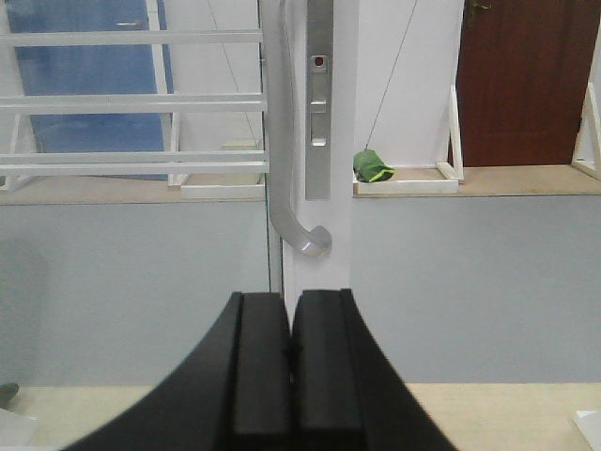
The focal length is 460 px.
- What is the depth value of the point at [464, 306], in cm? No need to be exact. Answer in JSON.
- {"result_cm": 170}
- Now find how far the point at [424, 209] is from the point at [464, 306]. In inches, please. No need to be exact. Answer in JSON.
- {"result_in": 37}
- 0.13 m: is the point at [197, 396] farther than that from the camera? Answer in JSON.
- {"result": false}
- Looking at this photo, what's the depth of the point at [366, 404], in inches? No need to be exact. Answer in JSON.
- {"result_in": 3}
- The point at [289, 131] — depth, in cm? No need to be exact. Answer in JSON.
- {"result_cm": 51}
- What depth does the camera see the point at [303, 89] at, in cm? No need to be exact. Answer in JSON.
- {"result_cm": 46}
